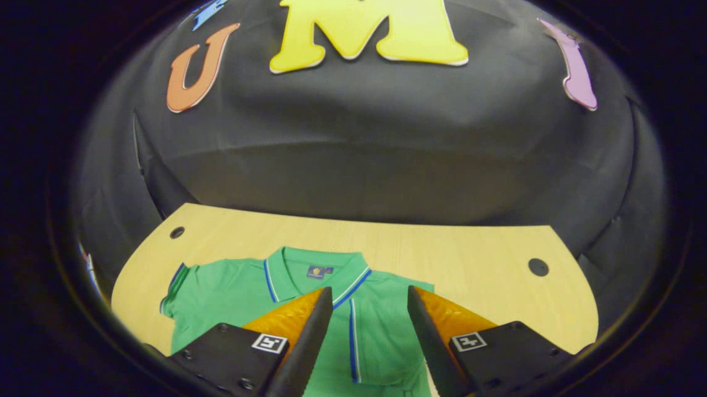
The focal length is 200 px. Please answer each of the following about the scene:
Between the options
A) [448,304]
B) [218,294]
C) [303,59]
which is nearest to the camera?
[448,304]

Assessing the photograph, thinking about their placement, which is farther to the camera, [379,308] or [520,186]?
[520,186]

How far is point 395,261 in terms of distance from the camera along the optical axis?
31.7 centimetres

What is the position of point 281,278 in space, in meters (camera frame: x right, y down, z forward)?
(-0.117, 0.141, 0.280)

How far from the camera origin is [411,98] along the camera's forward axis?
269 mm

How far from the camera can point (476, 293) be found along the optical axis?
0.762 ft

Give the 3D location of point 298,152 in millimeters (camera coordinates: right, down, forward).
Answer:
(-105, -100, 363)

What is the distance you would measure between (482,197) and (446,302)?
0.317 meters

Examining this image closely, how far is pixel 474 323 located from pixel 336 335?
7.67 inches

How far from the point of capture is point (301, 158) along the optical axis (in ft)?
1.214

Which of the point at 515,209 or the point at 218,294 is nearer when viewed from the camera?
the point at 218,294

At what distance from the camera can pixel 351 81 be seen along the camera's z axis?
27.5cm

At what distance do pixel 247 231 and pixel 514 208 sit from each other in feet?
1.980

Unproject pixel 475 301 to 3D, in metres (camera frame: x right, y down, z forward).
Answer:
(0.181, 0.174, 0.220)

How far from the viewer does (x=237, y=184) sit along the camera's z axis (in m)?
0.436

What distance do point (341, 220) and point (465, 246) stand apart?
27.1 cm

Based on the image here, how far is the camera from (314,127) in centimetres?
32.9

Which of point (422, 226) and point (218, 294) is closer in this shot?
point (218, 294)

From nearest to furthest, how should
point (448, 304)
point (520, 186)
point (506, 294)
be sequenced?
point (448, 304) → point (506, 294) → point (520, 186)

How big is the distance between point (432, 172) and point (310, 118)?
0.794ft

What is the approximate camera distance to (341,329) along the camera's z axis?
8.08 inches

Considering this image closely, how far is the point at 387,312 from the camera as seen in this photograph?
0.228 meters

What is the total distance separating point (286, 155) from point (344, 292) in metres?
0.299
